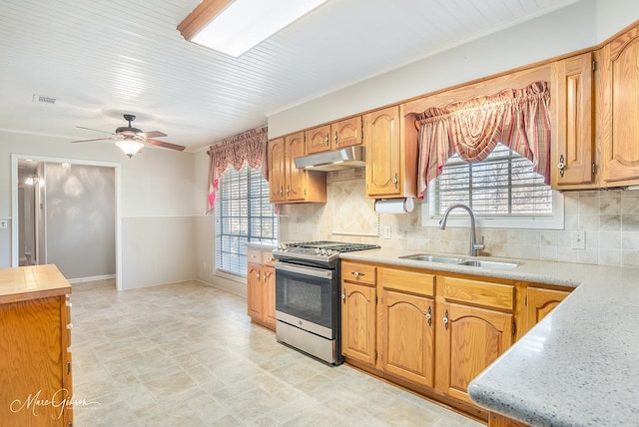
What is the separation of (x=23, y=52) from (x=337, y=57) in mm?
2320

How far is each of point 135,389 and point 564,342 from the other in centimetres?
274

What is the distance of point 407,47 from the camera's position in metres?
2.55

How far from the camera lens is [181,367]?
288 centimetres

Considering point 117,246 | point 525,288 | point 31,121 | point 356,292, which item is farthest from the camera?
point 117,246

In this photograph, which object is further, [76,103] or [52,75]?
[76,103]

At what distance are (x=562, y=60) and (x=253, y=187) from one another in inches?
161

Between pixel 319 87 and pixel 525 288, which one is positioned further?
pixel 319 87

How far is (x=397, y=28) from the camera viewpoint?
230 centimetres

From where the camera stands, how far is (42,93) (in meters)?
3.36

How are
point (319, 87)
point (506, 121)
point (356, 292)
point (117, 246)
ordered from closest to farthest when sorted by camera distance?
1. point (506, 121)
2. point (356, 292)
3. point (319, 87)
4. point (117, 246)

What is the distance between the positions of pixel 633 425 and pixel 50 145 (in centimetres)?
646

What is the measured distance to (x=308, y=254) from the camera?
119 inches

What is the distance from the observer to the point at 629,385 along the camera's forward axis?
662 mm

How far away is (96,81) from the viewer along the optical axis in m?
3.08

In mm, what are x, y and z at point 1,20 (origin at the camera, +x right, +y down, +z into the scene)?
(-1954, -1187, 2129)

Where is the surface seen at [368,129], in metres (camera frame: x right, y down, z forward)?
(0.43, -0.73, 3.01)

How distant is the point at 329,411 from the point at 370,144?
206 cm

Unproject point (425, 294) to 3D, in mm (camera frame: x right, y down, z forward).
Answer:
(709, 542, 2309)

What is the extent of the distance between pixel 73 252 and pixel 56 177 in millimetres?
1420

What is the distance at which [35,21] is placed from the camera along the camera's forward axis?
7.05ft

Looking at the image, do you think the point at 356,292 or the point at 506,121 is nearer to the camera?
the point at 506,121

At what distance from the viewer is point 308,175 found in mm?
3676
